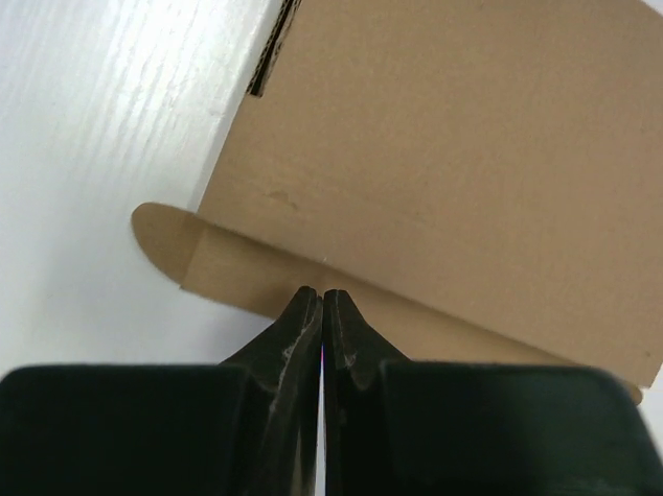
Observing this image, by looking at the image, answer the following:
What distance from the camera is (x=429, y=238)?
14.0 centimetres

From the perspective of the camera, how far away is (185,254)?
0.152m

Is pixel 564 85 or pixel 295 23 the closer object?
pixel 295 23

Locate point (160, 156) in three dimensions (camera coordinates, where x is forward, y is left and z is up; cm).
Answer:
(14.7, 6.2, 3.3)

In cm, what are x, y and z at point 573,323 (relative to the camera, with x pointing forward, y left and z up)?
(15.9, -9.4, -2.9)

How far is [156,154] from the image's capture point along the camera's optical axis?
0.480 ft

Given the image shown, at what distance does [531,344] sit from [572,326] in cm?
1.8

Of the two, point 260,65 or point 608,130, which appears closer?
point 260,65

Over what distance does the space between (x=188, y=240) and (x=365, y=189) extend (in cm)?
6.8

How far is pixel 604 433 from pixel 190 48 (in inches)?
6.19

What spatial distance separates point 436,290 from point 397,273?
16 millimetres

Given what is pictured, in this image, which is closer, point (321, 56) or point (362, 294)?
point (321, 56)

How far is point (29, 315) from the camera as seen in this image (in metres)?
0.146

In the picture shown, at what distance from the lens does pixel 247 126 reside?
12.3cm

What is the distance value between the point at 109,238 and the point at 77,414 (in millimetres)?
133

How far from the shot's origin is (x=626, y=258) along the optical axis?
159 millimetres

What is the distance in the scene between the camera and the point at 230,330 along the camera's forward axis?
6.42 inches

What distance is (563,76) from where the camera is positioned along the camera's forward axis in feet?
0.463

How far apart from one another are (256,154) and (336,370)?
0.245ft

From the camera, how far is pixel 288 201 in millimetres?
129

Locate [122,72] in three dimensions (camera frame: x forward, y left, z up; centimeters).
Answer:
(14.0, 7.2, 6.1)
